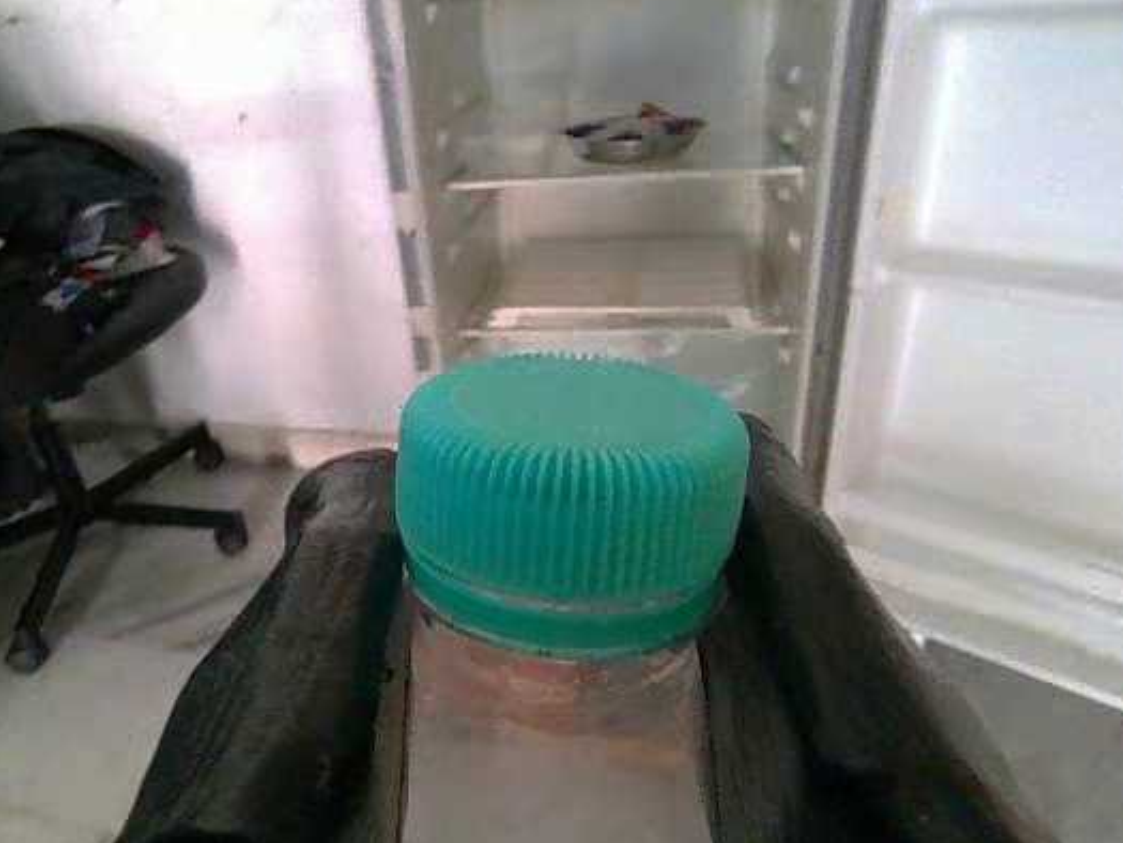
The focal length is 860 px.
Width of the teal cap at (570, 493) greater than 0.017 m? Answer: Yes.
